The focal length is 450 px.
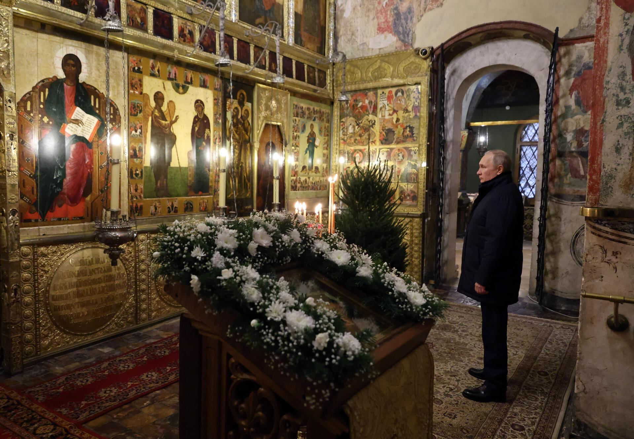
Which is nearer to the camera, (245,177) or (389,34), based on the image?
(245,177)

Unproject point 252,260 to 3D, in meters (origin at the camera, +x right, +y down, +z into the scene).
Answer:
(-0.32, 0.20, 2.22)

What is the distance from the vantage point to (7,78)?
4.02m

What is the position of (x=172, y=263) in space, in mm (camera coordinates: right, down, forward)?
(-656, 198, 2062)

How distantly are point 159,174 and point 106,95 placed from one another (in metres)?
1.09

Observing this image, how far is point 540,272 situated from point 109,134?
6196 millimetres

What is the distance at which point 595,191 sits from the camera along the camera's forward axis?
295 cm

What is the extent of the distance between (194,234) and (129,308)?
3686mm

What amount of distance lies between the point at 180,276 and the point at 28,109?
338cm

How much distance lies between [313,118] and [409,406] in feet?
22.4

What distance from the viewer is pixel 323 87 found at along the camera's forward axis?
338 inches

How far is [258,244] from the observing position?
228cm

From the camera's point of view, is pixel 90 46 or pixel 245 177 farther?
pixel 245 177

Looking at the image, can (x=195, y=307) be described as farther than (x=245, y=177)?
No

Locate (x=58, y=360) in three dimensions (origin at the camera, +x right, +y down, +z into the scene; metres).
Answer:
(-2.58, 1.40, 4.51)

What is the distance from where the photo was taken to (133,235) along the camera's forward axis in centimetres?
459

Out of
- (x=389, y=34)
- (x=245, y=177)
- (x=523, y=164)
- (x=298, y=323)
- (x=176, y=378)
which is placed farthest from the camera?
(x=523, y=164)

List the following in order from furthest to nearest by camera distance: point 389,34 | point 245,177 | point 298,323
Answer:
point 389,34, point 245,177, point 298,323

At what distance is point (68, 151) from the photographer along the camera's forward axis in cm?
464

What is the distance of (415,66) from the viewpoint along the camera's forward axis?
7793mm

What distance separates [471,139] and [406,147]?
6.49 metres

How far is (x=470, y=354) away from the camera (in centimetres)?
474

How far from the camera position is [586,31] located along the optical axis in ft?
20.8
